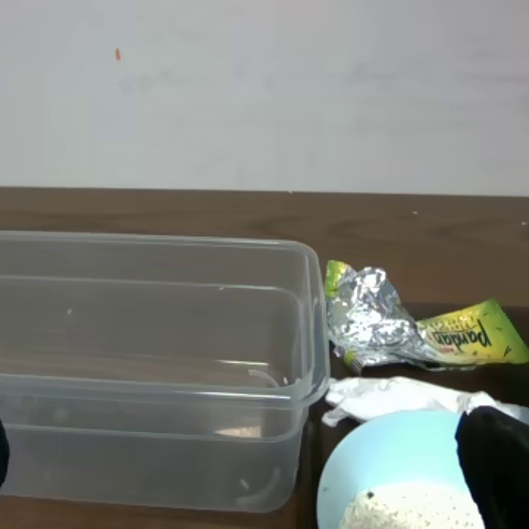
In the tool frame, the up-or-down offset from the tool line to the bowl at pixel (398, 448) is 5 inches down.
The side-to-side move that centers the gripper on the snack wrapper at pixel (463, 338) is 7 inches right.
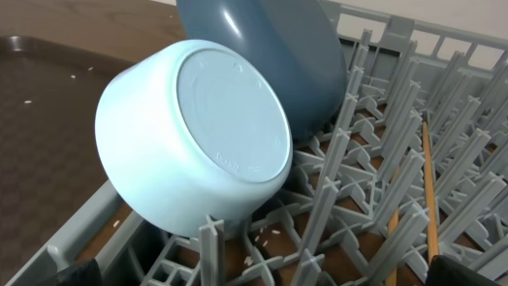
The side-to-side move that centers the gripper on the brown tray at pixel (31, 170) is 8 inches left.
